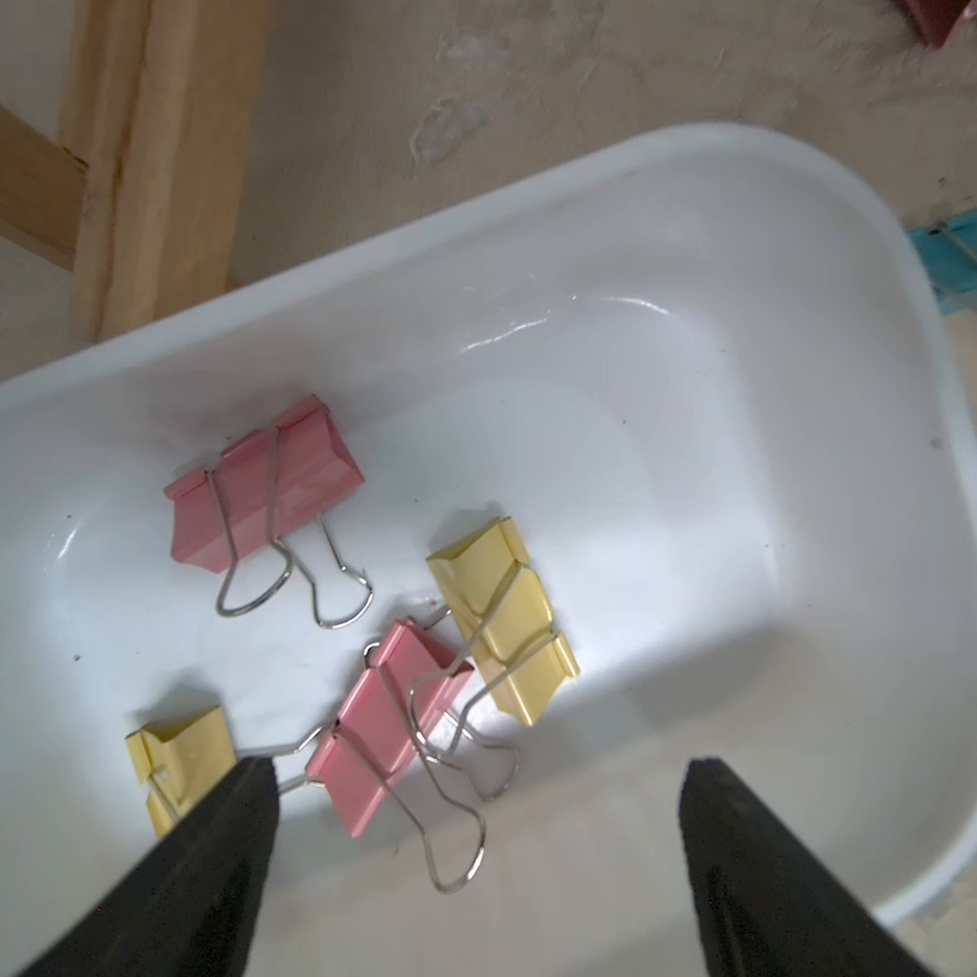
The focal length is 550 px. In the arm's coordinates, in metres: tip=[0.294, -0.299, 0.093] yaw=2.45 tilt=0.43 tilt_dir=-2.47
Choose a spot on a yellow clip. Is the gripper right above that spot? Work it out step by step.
Yellow clip: at (475, 564)
Where the gripper would land: (467, 652)
Error right in the image: about 0.002 m
Error up in the image: about 0.024 m
Image right, in the arm's axes = (cos(yaw), sin(yaw)) = (cos(2.45), sin(2.45)) = (-0.770, 0.638)
Image up, in the arm's axes = (-sin(yaw), cos(yaw)) = (-0.638, -0.770)
Move = error right * image right + error up * image up = 0.002 * (-0.770, 0.638) + 0.024 * (-0.638, -0.770) = (-0.017, -0.017) m
Target = tip + move = (0.294, -0.299) + (-0.017, -0.017) = (0.277, -0.316) m
Distance to move = sqrt((-0.017)^2 + (-0.017)^2) = 0.024 m
Lined up (within 0.02 m)? 0.024 >= 0.02, so no
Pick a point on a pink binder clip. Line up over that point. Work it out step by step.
Pink binder clip: at (286, 473)
Where the gripper would land: (467, 652)
Error right in the image: about -0.049 m
Error up in the image: about 0.048 m
Image right, in the arm's axes = (cos(yaw), sin(yaw)) = (cos(2.45), sin(2.45)) = (-0.770, 0.638)
Image up, in the arm's axes = (-sin(yaw), cos(yaw)) = (-0.638, -0.770)
Move = error right * image right + error up * image up = -0.049 * (-0.770, 0.638) + 0.048 * (-0.638, -0.770) = (0.007, -0.068) m
Target = tip + move = (0.294, -0.299) + (0.007, -0.068) = (0.301, -0.367) m
Distance to move = sqrt(0.007^2 + (-0.068)^2) = 0.068 m
Lined up already (within 0.02 m)? 0.068 >= 0.02, so no
